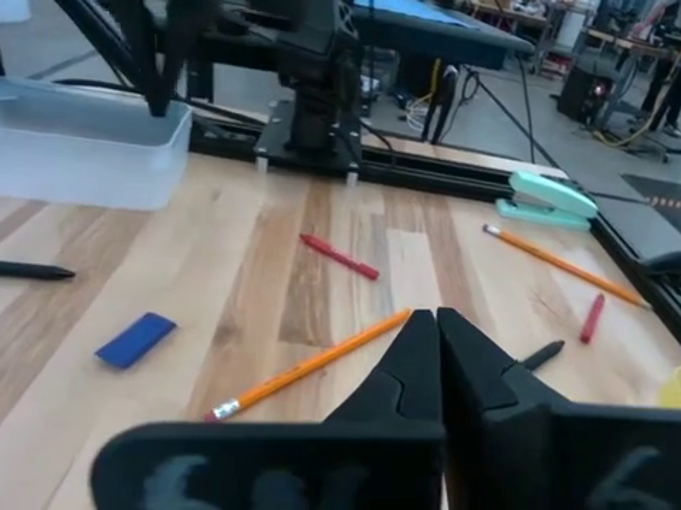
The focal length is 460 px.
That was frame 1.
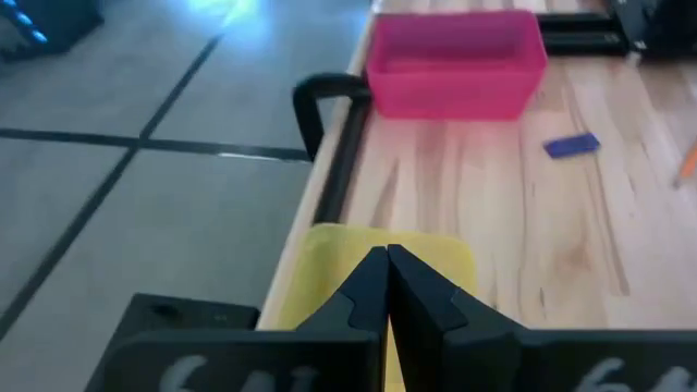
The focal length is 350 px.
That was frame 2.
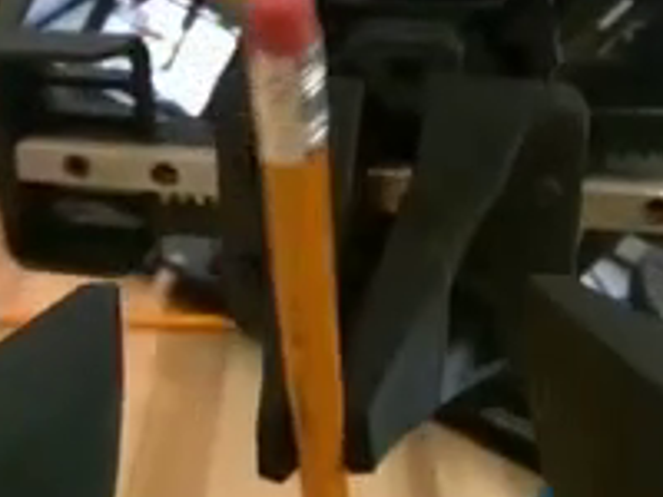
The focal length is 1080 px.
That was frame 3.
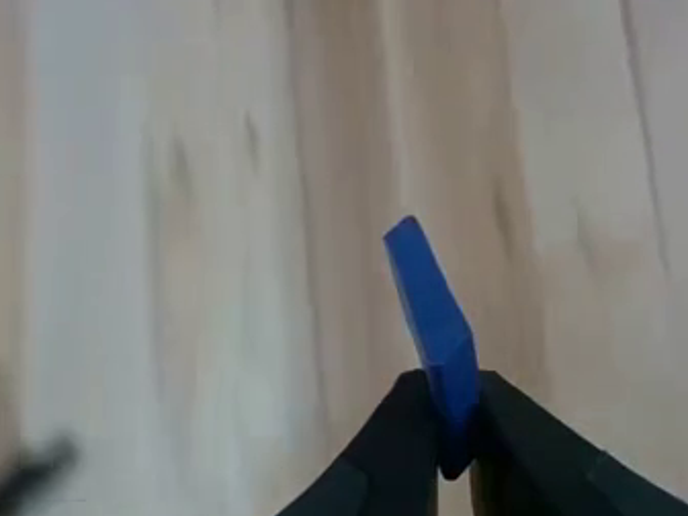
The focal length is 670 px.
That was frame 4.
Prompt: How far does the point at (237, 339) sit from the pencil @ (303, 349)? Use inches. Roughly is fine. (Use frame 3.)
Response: 20

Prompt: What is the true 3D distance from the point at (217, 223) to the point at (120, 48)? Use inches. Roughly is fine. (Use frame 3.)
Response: 2

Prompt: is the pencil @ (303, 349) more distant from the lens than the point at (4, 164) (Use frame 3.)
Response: nope

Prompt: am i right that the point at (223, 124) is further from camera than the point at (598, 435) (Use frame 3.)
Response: yep

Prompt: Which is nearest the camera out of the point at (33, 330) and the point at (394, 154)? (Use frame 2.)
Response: point at (394, 154)

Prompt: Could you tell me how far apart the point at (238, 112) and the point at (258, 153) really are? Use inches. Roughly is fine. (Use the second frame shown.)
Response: 14

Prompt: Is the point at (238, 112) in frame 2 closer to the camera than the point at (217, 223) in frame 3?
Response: nope

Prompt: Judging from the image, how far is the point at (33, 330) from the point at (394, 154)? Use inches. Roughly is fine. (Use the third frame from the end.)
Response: 59

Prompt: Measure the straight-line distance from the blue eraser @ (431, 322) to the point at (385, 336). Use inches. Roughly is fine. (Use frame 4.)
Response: 4

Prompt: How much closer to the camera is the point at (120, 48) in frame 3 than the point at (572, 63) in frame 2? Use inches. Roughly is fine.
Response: 8

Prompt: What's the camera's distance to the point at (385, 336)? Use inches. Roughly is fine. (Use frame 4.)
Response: 9

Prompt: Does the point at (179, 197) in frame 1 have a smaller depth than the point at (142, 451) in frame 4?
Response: nope

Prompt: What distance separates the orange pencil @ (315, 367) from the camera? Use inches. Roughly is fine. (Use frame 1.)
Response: 12

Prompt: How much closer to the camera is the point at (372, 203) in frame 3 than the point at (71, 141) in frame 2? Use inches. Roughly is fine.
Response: 63

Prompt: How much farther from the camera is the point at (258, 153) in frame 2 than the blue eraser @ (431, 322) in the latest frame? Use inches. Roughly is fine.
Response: 58

